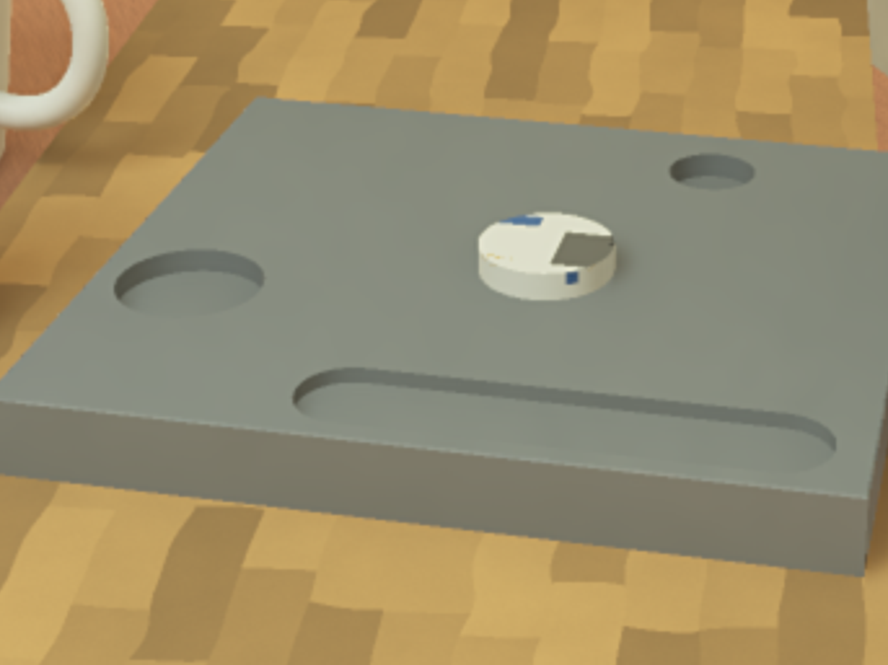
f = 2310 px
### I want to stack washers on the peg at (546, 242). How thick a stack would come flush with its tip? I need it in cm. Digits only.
0.7

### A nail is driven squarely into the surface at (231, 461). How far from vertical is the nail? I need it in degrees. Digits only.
90

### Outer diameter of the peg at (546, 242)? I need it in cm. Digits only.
3.3

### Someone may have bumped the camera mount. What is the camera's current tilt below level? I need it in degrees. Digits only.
28

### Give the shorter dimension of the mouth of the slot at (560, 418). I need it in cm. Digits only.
2.5

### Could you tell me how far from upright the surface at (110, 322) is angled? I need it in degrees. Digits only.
90

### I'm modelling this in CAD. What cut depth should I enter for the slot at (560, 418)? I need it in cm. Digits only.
0.4

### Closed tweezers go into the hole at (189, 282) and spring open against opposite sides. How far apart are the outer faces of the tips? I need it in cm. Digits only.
3.6

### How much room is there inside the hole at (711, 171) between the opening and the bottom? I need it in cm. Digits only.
0.7

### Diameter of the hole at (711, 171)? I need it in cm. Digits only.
2.3

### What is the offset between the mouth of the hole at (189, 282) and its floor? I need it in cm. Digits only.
0.6

